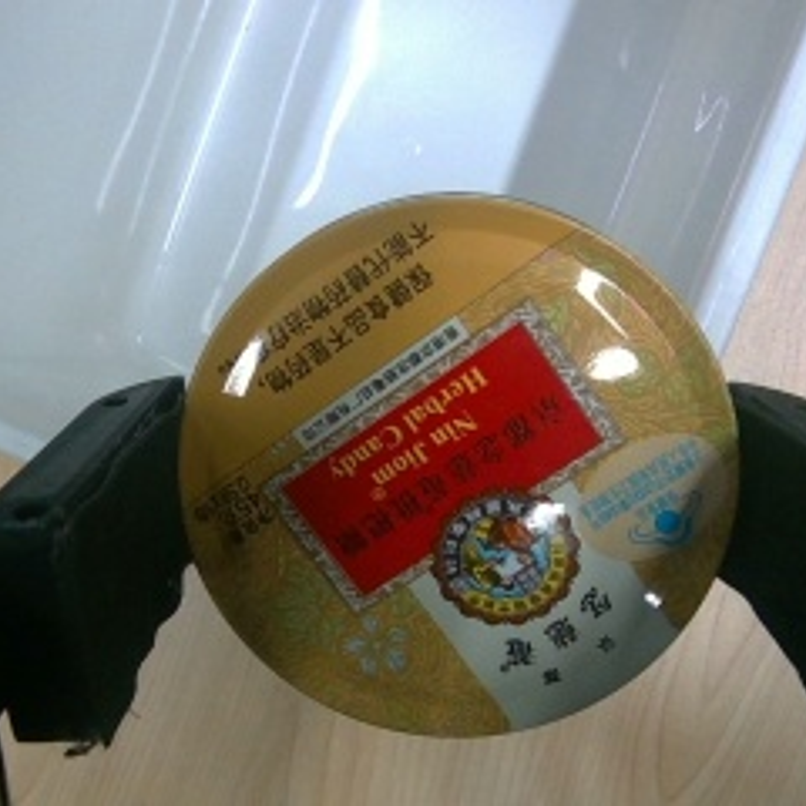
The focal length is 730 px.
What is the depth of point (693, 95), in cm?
24.8
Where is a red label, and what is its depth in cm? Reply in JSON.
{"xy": [478, 438], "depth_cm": 8.6}
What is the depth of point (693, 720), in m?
0.251
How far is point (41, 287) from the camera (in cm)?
22.8
